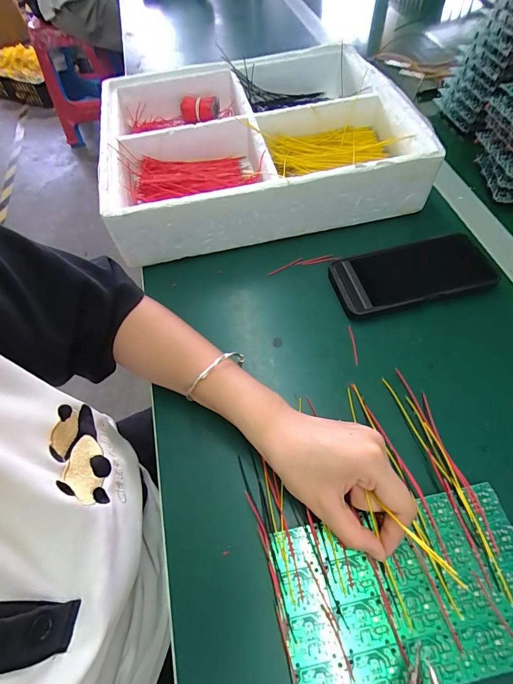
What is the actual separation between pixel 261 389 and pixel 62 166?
224.0 cm

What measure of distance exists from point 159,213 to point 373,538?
352mm

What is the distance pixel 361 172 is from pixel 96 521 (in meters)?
0.40

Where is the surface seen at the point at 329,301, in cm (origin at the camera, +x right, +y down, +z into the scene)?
(7.9, -4.5, 39.4)

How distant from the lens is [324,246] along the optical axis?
1.422 feet

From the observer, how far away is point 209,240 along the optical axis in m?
0.43

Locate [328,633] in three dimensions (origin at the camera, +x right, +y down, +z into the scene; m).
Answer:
(0.047, 0.190, 0.236)

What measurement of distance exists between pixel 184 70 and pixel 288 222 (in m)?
0.33

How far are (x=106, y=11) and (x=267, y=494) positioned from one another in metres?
2.35

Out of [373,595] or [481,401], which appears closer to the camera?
[373,595]

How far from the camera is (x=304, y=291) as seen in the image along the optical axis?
15.98 inches

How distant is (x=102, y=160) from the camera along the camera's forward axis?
0.43m

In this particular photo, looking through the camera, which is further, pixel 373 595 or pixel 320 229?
pixel 320 229

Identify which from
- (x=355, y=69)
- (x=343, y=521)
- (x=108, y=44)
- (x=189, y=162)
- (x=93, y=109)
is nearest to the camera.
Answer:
(x=343, y=521)

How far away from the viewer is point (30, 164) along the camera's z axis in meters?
2.12

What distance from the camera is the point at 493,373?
335 millimetres

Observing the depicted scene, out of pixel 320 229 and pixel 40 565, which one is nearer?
pixel 40 565

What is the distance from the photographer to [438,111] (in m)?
0.61

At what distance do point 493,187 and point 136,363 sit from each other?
1.619 feet

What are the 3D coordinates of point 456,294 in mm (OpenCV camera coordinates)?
(206, -49, 374)

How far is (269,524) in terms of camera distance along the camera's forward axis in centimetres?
27.2

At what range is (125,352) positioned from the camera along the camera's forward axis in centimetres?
32.7

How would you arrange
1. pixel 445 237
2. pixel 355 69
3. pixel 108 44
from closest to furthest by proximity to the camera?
pixel 445 237 → pixel 355 69 → pixel 108 44
